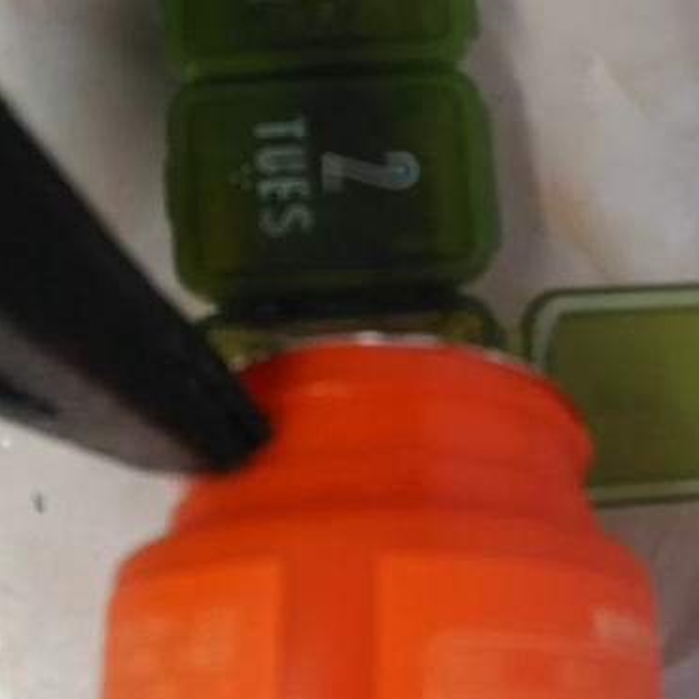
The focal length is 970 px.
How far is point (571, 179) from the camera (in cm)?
14.3
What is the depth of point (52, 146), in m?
0.140
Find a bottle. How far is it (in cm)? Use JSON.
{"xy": [385, 667], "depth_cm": 6.5}
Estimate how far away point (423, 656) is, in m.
0.065
